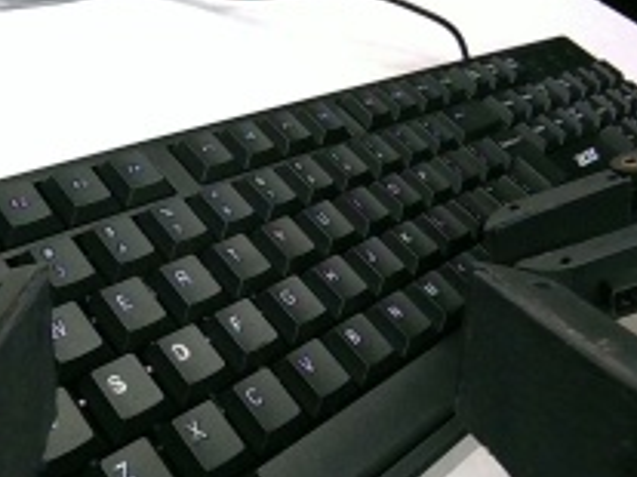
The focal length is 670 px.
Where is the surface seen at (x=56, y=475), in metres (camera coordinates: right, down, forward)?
(-0.054, 0.050, 0.131)

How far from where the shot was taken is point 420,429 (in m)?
0.177

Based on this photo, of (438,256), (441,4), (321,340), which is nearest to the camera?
(321,340)

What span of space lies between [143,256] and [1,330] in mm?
98

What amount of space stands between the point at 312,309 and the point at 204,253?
1.34 inches

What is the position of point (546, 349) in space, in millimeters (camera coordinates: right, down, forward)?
(27, 13, 85)

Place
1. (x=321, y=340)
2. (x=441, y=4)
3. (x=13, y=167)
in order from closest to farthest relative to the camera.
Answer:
(x=321, y=340) < (x=13, y=167) < (x=441, y=4)

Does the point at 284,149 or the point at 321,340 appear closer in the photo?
the point at 321,340

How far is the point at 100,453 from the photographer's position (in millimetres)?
139

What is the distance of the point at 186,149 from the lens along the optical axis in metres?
0.212

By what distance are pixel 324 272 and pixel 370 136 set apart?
7.9 centimetres

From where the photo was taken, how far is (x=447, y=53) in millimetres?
392

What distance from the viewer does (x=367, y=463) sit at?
0.534 ft

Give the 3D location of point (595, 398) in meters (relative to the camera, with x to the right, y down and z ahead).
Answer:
(0.029, 0.017, 0.077)

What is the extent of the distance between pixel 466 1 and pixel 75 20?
0.276 m

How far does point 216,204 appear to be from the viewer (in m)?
0.199

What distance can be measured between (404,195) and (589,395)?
0.546 ft

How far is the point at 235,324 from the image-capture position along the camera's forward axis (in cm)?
17.2

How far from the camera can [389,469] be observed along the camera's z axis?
0.554 ft

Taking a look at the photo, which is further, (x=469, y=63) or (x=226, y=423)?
(x=469, y=63)

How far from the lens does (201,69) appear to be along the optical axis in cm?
29.0

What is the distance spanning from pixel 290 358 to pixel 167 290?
0.037 meters

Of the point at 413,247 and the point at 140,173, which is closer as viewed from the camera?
the point at 140,173
